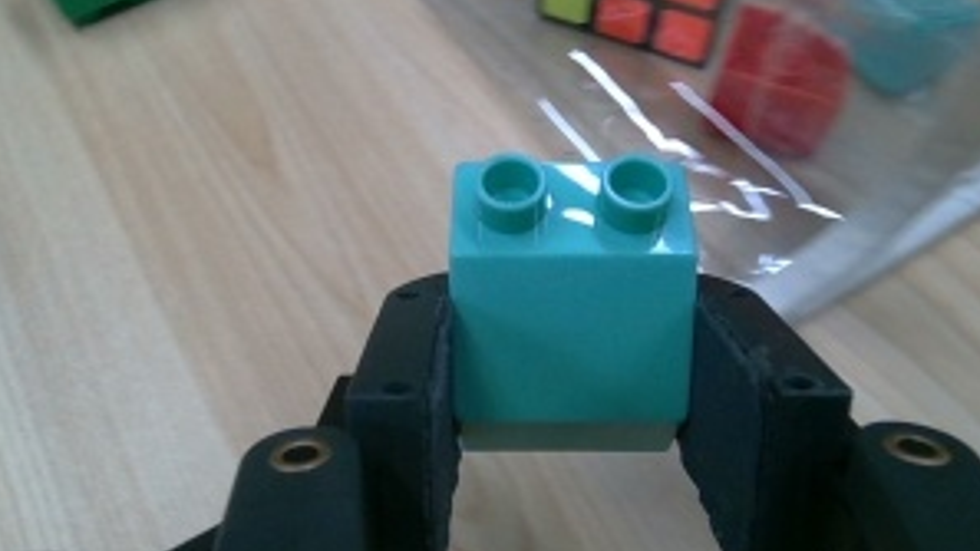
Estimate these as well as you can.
**Question:** What's the teal brick at (572, 245)'s width, in cm? Reply in plain English.
**Answer:** I'd say 2.9 cm.

**Question:** Looking at this photo, what's the depth of the teal brick at (572, 245), in cm? Reply in plain English.
**Answer:** Maybe 8.5 cm.

